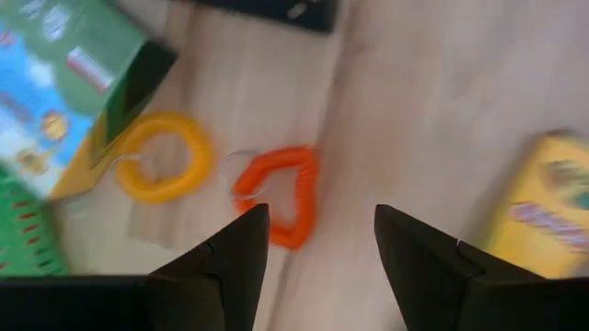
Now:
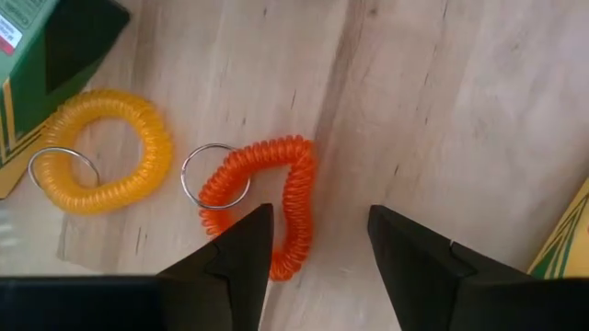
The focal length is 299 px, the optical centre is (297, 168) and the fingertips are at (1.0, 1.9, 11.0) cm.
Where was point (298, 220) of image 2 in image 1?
[305, 205]
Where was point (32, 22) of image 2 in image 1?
[118, 72]
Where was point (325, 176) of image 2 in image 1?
[325, 171]
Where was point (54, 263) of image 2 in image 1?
[123, 239]
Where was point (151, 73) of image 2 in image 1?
[194, 98]
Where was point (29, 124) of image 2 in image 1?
[110, 139]
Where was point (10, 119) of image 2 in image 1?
[102, 137]
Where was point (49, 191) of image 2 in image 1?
[122, 187]
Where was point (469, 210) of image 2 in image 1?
[435, 195]
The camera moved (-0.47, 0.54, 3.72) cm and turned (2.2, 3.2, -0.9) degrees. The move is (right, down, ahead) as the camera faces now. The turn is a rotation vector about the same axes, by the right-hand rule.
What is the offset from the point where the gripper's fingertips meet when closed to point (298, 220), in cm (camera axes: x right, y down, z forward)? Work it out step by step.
In image 1: (305, 205)
Lens distortion: small
Corrected for the turn = (305, 205) rotated by (-2.2, -3.2, 0.9) degrees = (288, 217)
Shift in x = 288 - 298 = -10 px
Pixels from centre = 288 - 297 = -9 px
Depth = (focal length · move right - pixels from centre · move ahead) / shift = (299 · (-0.47) - (-9) · 3.72) / (-10) = (-140.53 - (-33.48)) / (-10) = -107.05 / (-10) = 10.7 cm
Right of the camera = (x - centre x) · depth / focal length = (298 - 297) · 10.7 / 299 = 0.0 cm
Down from the camera = (y - centre y) · depth / focal length = (220 - 168) · 10.7 / 299 = 1.9 cm
From the fingertips = (right, down, depth) - fingertips = (0.0, 1.9, 10.7) - (1.0, 1.9, 11.0) = (-1.0, 0.0, -0.3) cm
Between the fingers? yes
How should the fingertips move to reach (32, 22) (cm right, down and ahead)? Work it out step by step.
In image 1: (118, 72)
Lens distortion: small
Corrected for the turn = (118, 72) rotated by (-2.2, -3.2, 0.9) degrees = (98, 78)
Shift in x = 98 - 32 = 66 px
Pixels from centre = 98 - 297 = -199 px
Depth = (focal length · move right - pixels from centre · move ahead) / shift = (299 · (-0.47) - (-199) · 3.72) / 66 = (-140.53 - (-740.28)) / 66 = 599.75 / 66 = 9.1 cm
Right of the camera = (x - centre x) · depth / focal length = (32 - 297) · 9.1 / 299 = -8.1 cm
Down from the camera = (y - centre y) · depth / focal length = (22 - 168) · 9.1 / 299 = -4.4 cm
From the fingertips = (right, down, depth) - fingertips = (-8.1, -4.4, 9.1) - (1.0, 1.9, 11.0) = (-9.1, -6.3, -1.9) cm
Between the fingers? no
